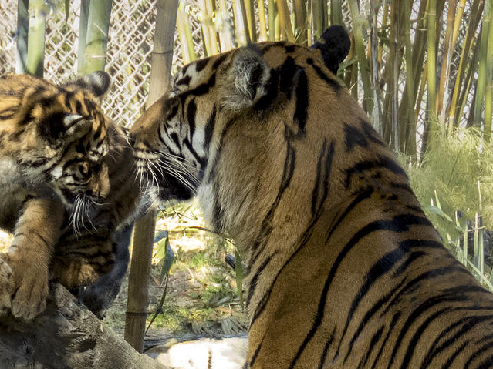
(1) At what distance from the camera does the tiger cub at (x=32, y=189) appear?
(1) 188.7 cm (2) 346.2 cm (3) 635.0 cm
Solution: (1) 188.7 cm
